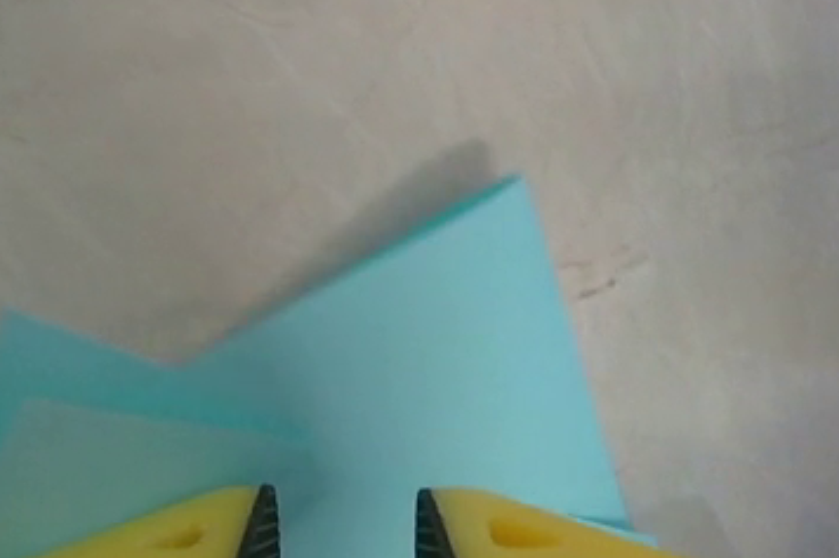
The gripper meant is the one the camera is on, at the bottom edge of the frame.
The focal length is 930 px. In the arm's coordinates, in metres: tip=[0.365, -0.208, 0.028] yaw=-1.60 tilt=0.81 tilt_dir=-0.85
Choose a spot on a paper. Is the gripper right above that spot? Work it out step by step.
Paper: at (399, 349)
Spot straight below the gripper: (295, 517)
Gap right in the image ≈ 0.014 m
Gap up in the image ≈ 0.017 m
Image right, in the arm's axes = (cos(yaw), sin(yaw)) = (cos(-1.60), sin(-1.60)) = (-0.029, -1.000)
Image up, in the arm's axes = (-sin(yaw), cos(yaw)) = (1.000, -0.029)
Move = gap right × image right + gap up × image up = 0.014 × (-0.029, -1.000) + 0.017 × (1.000, -0.029) = (0.017, -0.014) m
Goal = tip + move = (0.365, -0.208) + (0.017, -0.014) = (0.382, -0.222) m
Distance to move = √(0.017² + (-0.014)²) = 0.022 m
Lined up (within 0.02 m)? 0.022 ≥ 0.02, so no
